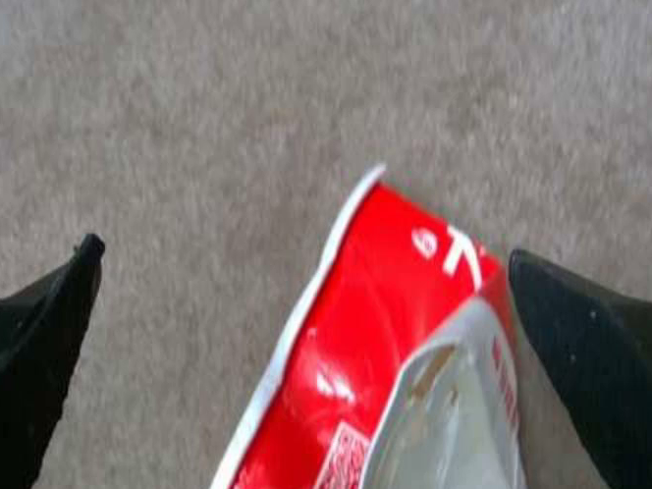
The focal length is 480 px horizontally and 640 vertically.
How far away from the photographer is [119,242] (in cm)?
21.9

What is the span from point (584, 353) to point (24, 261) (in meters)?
0.236

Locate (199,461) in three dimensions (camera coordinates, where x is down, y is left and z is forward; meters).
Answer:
(0.067, 0.052, 0.189)

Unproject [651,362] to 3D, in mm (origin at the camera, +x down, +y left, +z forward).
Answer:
(15, -54, 85)

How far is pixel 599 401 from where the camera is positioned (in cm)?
9.6

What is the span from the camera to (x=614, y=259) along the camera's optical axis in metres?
0.193

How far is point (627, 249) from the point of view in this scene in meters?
0.192

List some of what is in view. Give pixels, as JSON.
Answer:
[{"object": "red-and-white packet", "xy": [379, 409]}, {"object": "glossy red packet", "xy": [350, 409]}]

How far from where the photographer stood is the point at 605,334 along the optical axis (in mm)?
95

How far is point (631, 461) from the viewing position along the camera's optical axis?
8.8 centimetres

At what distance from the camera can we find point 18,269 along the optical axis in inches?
8.74

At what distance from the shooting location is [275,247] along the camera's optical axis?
20.8cm
